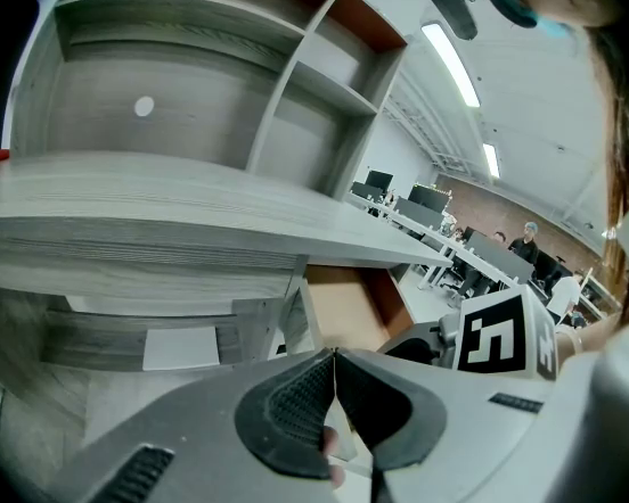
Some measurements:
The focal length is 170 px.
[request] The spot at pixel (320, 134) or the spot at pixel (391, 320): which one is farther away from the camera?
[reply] I'd go with the spot at pixel (320, 134).
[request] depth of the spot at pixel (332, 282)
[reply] It's roughly 0.288 m from the lens.
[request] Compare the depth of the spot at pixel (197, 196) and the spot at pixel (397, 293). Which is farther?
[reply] That would be the spot at pixel (397, 293).
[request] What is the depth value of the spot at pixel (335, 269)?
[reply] The camera is 0.317 m from the spot at pixel (335, 269).
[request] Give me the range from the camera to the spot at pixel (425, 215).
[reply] Maybe 2.078 m.
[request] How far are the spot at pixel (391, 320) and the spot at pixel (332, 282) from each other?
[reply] I'd say 0.126 m.
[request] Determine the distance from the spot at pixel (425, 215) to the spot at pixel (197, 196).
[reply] About 2.578 m apart.
